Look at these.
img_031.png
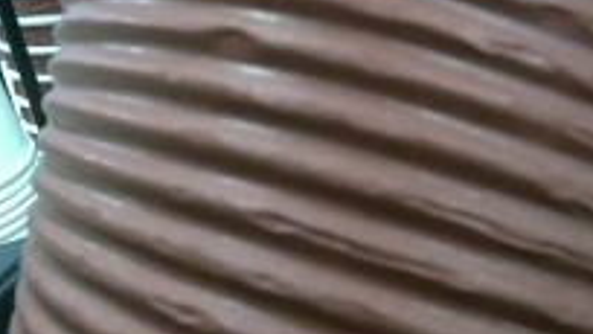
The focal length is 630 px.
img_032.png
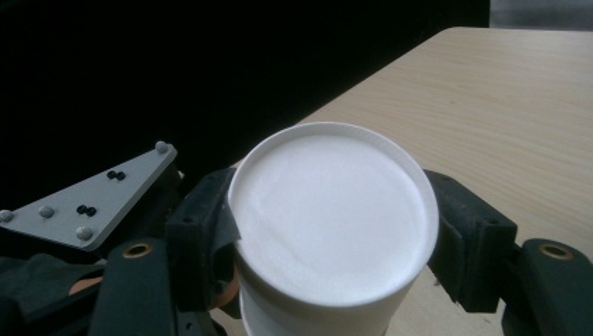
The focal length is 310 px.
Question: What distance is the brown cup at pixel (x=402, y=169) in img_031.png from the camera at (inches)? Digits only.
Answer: 2.0

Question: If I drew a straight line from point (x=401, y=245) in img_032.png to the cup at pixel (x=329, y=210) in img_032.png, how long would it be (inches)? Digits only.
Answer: 0.8

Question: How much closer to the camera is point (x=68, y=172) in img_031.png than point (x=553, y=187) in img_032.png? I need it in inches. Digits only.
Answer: 8.0

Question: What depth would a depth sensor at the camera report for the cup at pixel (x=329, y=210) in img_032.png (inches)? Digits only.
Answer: 3.2

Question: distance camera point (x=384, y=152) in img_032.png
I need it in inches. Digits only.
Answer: 3.6

